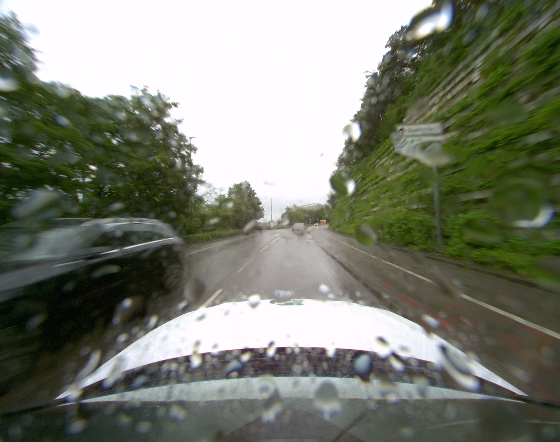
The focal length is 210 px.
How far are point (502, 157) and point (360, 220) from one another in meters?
14.0

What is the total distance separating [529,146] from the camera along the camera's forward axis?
5.30 m

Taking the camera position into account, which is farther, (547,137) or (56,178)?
(56,178)

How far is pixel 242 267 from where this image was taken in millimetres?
6972

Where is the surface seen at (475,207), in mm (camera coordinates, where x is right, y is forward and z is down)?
(6009, 6569, -368)

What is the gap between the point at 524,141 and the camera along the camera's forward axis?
18.0 feet

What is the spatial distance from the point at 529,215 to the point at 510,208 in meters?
0.48

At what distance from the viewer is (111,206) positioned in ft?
26.1

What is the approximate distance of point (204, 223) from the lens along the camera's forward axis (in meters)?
19.2

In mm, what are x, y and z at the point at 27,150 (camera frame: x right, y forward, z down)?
(-6832, 5572, -1823)

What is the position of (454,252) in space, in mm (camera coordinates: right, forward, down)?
(4826, 5926, 923)

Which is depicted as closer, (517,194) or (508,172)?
(517,194)

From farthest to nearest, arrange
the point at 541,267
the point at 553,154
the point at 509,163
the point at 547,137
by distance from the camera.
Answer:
the point at 509,163, the point at 547,137, the point at 553,154, the point at 541,267

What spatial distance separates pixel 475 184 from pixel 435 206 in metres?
1.64

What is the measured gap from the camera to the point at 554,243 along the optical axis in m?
4.40

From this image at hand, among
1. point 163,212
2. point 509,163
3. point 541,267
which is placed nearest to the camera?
point 541,267

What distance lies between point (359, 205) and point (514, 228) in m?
16.0

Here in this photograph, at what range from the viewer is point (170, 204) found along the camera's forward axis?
11276 mm

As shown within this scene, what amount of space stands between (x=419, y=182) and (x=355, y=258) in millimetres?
5741

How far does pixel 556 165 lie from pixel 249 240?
51.4 feet

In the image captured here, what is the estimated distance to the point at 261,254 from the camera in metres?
9.59

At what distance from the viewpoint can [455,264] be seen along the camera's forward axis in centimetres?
559

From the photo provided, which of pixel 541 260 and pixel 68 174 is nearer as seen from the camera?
pixel 541 260
